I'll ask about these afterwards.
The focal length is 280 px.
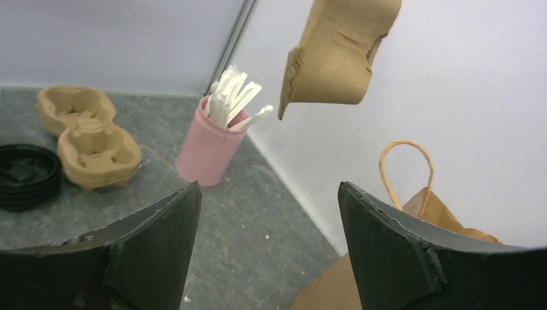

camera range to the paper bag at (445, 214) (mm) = 323
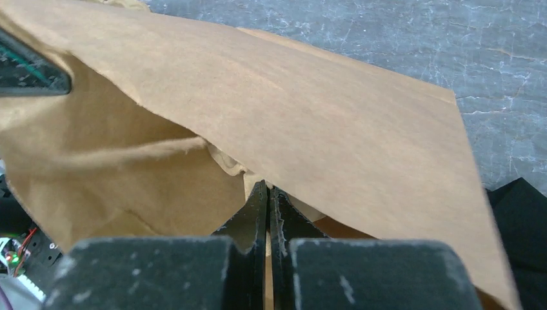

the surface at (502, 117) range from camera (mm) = 363
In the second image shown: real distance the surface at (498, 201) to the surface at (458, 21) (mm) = 264
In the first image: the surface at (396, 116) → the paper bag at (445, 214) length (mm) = 275
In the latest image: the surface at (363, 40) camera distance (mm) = 427
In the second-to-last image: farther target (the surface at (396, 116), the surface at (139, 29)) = surface at (139, 29)
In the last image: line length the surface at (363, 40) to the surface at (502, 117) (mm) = 215
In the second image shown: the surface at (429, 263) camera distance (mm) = 32
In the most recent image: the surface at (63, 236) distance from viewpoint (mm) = 192
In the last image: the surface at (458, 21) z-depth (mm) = 404
